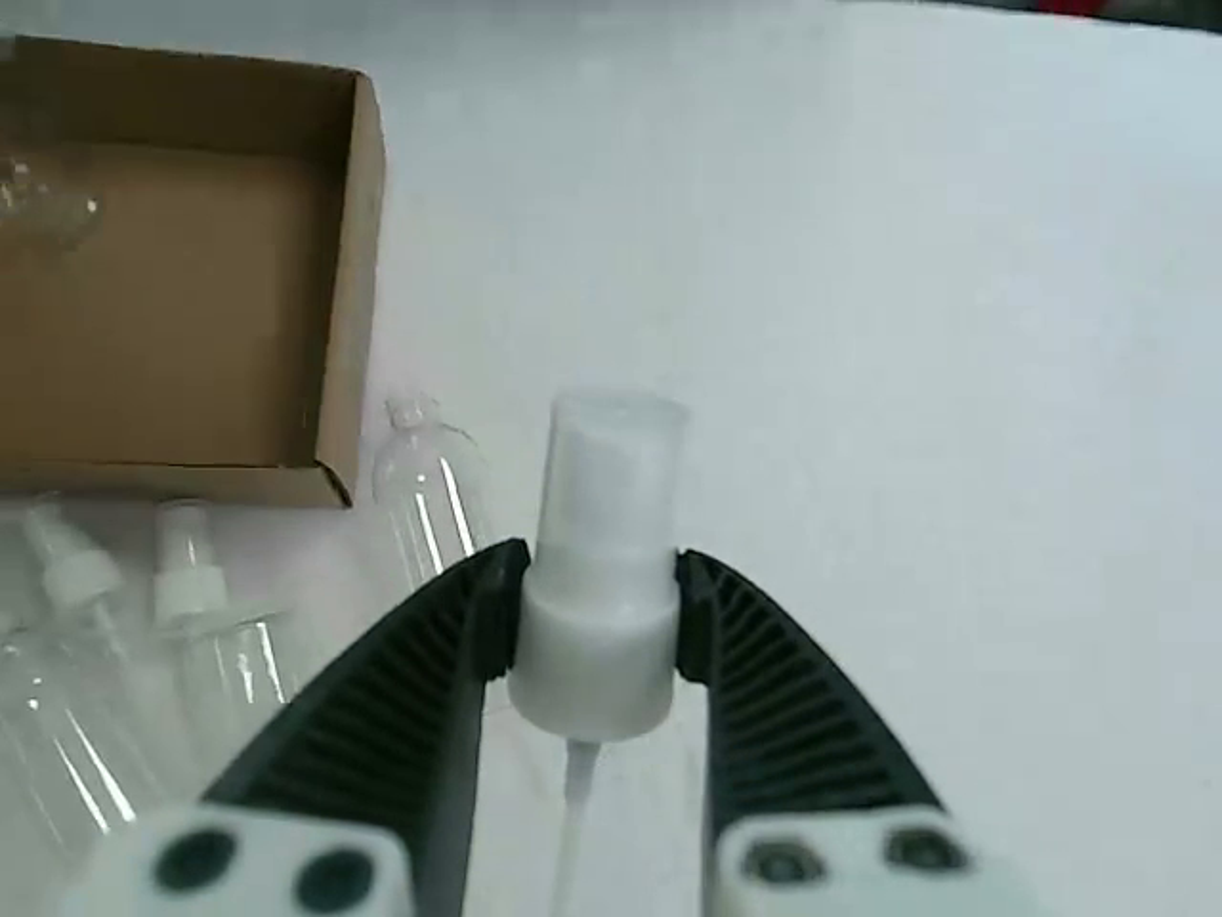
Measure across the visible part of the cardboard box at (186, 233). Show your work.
True size ≈ 17.2 cm
Opposite edges: (172, 496), (197, 55)
Size in the image = √((197 − 172)² + (496 − 55)²) = 442 px
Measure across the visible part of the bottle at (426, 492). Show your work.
True size ≈ 3.9 cm
Opposite edges: (374, 499), (477, 486)
Size in the image = √((477 − 374)² + (499 − 486)²) = 104 px
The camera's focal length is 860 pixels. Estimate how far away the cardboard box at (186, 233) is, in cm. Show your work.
Depth = focal length × true size ÷ size in the image = 860 × 17.2 ÷ 442 = 33.5 cm
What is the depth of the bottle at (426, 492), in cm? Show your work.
Depth = focal length × true size ÷ size in the image = 860 × 3.9 ÷ 104 = 32.2 cm
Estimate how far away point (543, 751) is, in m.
0.311
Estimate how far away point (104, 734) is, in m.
0.291
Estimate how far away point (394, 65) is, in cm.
40.3
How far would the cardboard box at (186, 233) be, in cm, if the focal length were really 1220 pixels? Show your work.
Depth = focal length × true size ÷ size in the image = 1220 × 17.2 ÷ 442 = 47.5 cm
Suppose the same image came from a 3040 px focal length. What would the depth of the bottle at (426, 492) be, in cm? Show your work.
Depth = focal length × true size ÷ size in the image = 3040 × 3.9 ÷ 104 = 114.0 cm
